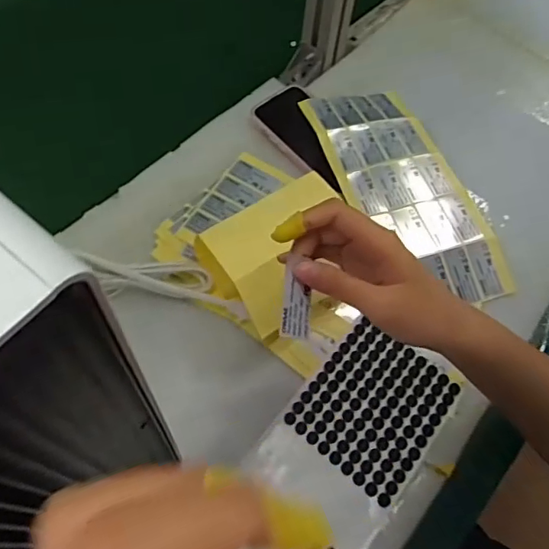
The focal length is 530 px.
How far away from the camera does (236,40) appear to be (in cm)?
82.7

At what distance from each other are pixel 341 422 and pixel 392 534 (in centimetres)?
8.4

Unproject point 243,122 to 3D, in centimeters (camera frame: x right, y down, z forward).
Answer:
(-3.5, -17.2, 58.5)

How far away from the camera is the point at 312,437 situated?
44.8cm

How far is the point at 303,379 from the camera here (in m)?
0.468

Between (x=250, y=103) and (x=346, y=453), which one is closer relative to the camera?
(x=346, y=453)

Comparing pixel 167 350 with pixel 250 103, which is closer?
pixel 167 350

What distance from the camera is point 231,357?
476 millimetres

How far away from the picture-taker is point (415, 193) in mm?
535

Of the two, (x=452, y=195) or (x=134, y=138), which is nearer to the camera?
(x=452, y=195)

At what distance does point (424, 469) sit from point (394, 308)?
17.3 cm

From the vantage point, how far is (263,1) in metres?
0.792

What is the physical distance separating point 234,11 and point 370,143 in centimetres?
41.6

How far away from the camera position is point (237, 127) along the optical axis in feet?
1.932

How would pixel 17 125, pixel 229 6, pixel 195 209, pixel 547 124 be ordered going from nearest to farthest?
pixel 195 209
pixel 17 125
pixel 547 124
pixel 229 6

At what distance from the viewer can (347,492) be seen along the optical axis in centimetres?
43.3

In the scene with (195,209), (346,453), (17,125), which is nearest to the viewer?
(346,453)

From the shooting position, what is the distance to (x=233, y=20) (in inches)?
32.19

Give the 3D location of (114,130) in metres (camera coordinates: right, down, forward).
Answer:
(-0.196, -0.176, 0.634)

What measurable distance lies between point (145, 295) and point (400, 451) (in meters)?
0.251

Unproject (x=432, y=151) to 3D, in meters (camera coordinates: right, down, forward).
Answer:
(0.170, -0.133, 0.564)

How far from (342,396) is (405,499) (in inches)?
3.45
